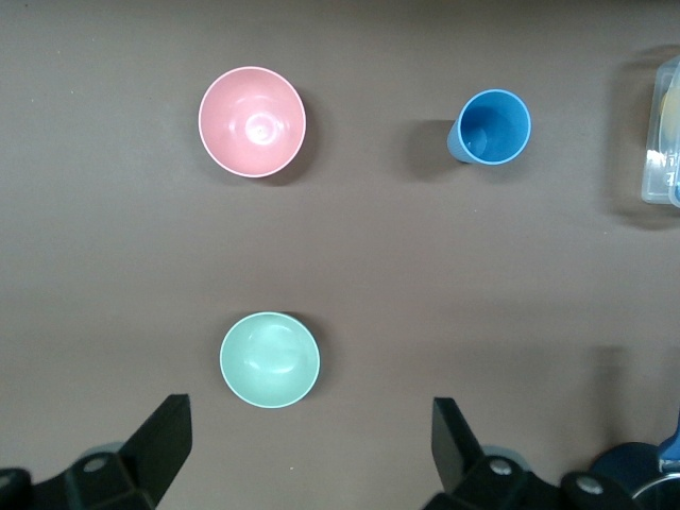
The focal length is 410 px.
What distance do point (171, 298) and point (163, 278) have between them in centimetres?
3.0

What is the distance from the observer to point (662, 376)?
0.603 metres

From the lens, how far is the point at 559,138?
56.5cm

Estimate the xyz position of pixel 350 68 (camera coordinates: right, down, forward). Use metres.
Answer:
(0.010, -0.256, 0.558)

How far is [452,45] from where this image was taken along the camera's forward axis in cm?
55.3

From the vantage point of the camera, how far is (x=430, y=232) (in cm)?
58.3

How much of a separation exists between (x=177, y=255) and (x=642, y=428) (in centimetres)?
73.6

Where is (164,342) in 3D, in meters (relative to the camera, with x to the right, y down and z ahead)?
(-0.265, 0.128, 0.607)

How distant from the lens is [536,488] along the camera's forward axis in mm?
102

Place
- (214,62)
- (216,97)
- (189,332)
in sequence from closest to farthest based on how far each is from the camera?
(216,97) < (214,62) < (189,332)

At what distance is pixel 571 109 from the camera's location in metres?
0.561

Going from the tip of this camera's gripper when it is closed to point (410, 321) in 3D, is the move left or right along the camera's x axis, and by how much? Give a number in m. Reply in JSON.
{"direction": "right", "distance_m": 0.110}

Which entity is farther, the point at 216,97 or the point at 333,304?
the point at 333,304

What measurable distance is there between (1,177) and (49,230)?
0.317 ft

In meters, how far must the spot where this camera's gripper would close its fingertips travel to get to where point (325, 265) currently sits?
0.430

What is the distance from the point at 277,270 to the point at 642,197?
52.6cm

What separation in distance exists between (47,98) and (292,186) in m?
0.362

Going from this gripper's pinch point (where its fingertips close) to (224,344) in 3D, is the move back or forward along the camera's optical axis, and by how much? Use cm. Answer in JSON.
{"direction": "forward", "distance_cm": 39.6}

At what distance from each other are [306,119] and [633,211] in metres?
0.479

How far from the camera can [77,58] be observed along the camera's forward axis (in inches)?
22.05

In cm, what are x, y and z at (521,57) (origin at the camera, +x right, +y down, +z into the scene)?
(24.2, -27.0, 55.3)

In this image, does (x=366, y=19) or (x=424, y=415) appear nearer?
(x=366, y=19)

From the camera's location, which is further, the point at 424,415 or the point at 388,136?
the point at 424,415

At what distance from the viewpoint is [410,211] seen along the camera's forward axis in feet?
1.902

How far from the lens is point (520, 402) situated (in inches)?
24.02

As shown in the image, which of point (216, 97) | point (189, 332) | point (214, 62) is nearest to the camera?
point (216, 97)

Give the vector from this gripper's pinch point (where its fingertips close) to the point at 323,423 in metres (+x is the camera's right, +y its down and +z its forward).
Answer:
(-0.018, 0.192, 0.455)
